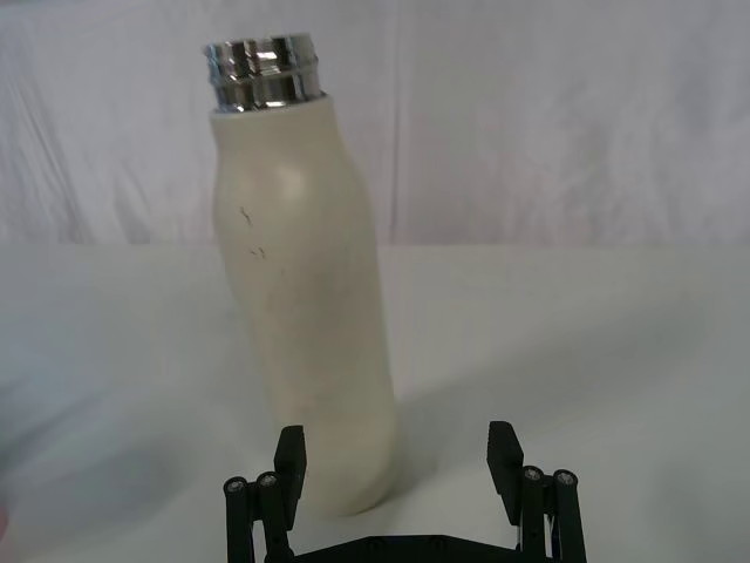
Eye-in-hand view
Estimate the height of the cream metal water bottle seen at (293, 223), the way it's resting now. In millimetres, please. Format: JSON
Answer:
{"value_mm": 221}
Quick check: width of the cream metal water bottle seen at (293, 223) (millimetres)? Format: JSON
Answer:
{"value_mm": 61}
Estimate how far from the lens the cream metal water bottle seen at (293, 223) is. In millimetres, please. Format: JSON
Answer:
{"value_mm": 166}
